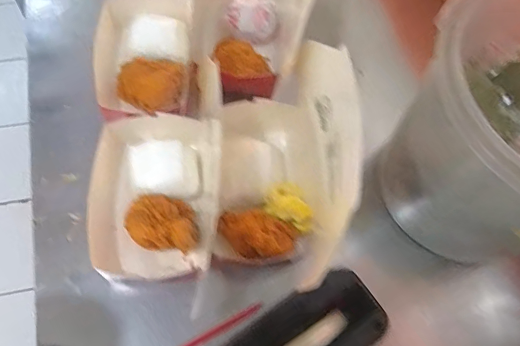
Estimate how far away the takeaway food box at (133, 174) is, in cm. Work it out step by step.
Opposite edges: (159, 114), (159, 279)
Physical span ≈ 19.6 cm
Apparent span = 279 − 114 = 165 px
Focal length ≈ 420 px
Distance from the camera = focal length × physical span / apparent span = 420 × 19.6 / 165 = 49.9 cm
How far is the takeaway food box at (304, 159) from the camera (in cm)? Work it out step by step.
Opposite edges: (308, 40), (306, 291)
Physical span ≈ 27.9 cm
Apparent span = √((308 − 306)² + (291 − 40)²) = 251 px
Distance from the camera = focal length × physical span / apparent span = 420 × 27.9 / 251 = 46.7 cm
